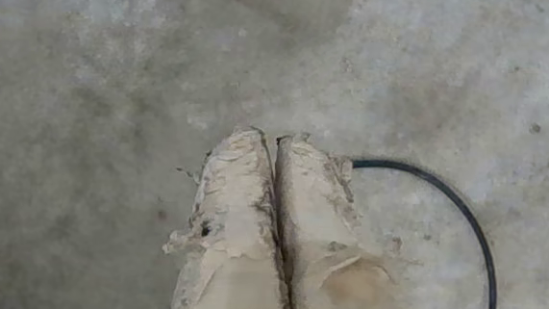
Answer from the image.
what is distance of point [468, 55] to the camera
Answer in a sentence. The camera is separated from point [468, 55] by 47.5 cm.
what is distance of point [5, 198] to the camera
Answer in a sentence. The camera is separated from point [5, 198] by 48.4 cm.
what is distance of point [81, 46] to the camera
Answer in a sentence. The camera is separated from point [81, 46] by 46.4 cm.
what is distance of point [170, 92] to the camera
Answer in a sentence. The camera is separated from point [170, 92] by 47.4 cm.
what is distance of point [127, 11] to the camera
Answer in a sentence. The camera is separated from point [127, 11] by 46.1 cm.
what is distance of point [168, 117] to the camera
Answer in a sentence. The camera is separated from point [168, 117] by 47.7 cm.
